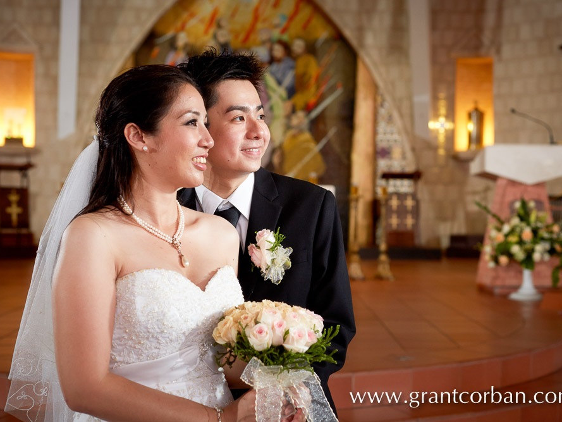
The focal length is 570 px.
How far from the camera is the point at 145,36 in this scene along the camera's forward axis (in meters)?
12.0

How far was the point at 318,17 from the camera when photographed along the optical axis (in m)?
12.2

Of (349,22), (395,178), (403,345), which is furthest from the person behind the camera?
(349,22)

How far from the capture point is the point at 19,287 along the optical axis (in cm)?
645

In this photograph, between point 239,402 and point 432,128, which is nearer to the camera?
point 239,402

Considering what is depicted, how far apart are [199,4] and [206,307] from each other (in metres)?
11.4

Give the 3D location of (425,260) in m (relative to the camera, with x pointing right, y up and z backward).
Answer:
(2.65, -0.91, -10.51)

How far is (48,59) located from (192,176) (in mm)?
11486

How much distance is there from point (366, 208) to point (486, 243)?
17.8 feet

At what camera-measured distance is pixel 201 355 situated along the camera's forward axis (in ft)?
6.00

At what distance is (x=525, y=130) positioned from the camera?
11.6 meters

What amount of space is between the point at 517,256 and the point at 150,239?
17.2ft

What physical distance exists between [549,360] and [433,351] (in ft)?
3.02

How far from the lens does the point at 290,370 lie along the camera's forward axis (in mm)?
1567

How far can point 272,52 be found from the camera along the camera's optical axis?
12041 mm

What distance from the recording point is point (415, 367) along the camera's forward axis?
137 inches

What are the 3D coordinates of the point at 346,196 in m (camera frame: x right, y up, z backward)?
(1.40, 0.31, -12.16)

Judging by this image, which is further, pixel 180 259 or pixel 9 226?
pixel 9 226

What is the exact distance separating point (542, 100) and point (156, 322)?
1153cm

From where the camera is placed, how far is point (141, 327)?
167 cm

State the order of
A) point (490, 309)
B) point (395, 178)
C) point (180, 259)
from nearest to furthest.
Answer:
point (180, 259)
point (490, 309)
point (395, 178)

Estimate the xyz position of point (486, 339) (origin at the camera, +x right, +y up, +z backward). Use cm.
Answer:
(153, -96, -425)
